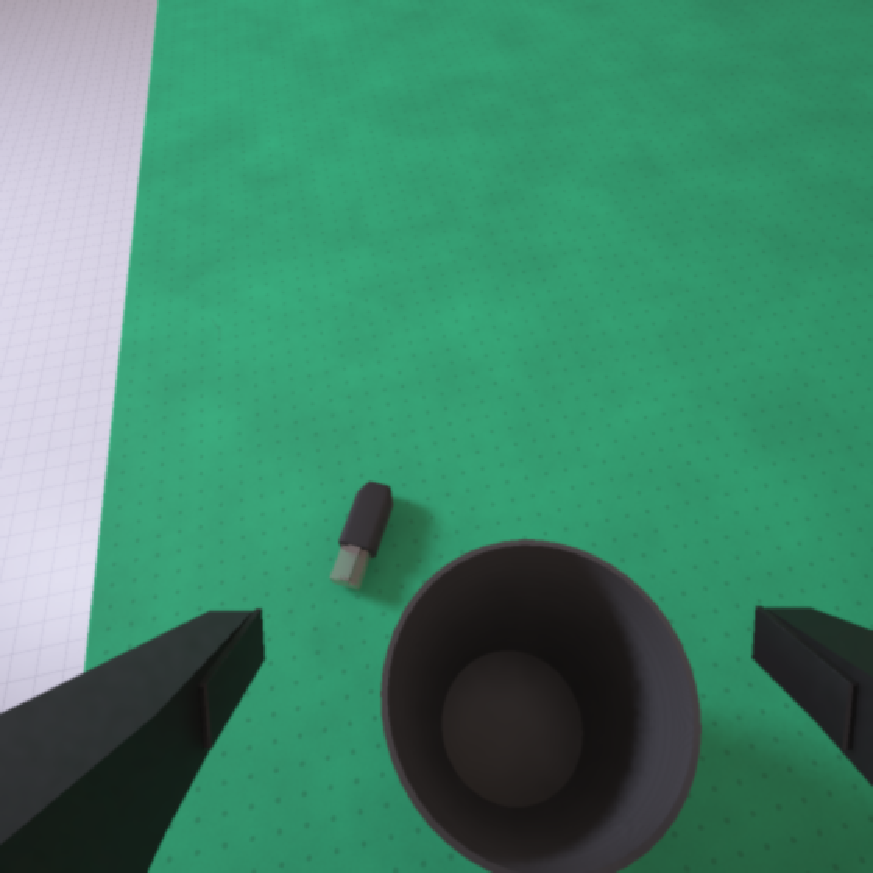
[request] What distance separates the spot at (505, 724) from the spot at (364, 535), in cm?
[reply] 9.0 cm.
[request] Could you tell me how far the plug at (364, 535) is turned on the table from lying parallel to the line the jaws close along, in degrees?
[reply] 75 deg.
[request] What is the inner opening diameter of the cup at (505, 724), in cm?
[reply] 7.1 cm.
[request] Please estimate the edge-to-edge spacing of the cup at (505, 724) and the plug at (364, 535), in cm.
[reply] 4.9 cm.
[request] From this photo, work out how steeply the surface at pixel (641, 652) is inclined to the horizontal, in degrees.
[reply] 84 deg.
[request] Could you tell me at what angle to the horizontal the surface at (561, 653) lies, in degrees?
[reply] 83 deg.
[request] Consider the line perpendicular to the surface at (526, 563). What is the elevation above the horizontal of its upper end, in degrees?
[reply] 6 deg.
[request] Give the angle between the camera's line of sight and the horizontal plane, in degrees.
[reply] 58 deg.
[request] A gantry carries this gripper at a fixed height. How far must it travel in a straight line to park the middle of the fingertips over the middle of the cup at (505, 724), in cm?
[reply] 1.0 cm.
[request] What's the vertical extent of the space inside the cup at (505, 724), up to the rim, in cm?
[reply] 8.6 cm.
